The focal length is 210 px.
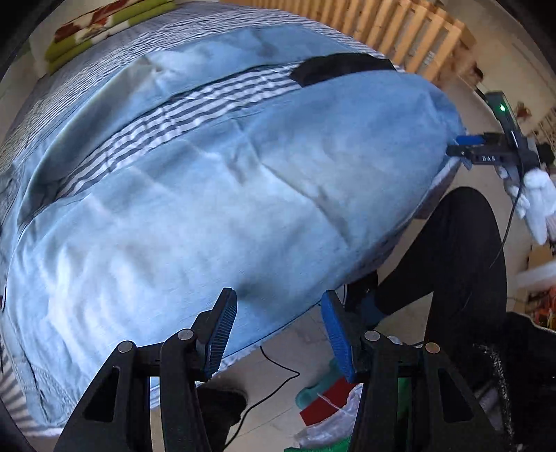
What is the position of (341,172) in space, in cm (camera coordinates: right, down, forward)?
(6.1, -6.0, 19.3)

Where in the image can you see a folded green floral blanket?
(104, 24)

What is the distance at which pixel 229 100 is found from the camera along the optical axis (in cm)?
24.5

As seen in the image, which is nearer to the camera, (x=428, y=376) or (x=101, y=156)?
(x=428, y=376)

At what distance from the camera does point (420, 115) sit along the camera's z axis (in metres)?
0.226

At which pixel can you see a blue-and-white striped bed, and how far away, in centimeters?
(173,115), 23.2 centimeters

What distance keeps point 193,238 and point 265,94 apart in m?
0.228

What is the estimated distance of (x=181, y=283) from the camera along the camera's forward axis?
0.487 ft

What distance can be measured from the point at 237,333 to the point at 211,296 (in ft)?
0.110

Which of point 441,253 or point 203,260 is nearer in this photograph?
point 203,260

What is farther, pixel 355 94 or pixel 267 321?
pixel 355 94

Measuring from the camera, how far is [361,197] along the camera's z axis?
18.4 cm

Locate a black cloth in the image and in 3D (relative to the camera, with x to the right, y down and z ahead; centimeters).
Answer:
[341,68], at (11.2, -29.6, 28.3)

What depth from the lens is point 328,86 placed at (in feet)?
0.756

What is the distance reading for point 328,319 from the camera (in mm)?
98

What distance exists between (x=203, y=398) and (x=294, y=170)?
0.646 m

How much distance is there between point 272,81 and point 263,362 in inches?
27.50

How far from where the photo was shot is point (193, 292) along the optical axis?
14.8 cm

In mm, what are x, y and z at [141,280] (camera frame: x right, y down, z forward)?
(-111, 37, 148)

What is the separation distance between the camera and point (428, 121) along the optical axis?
0.224m
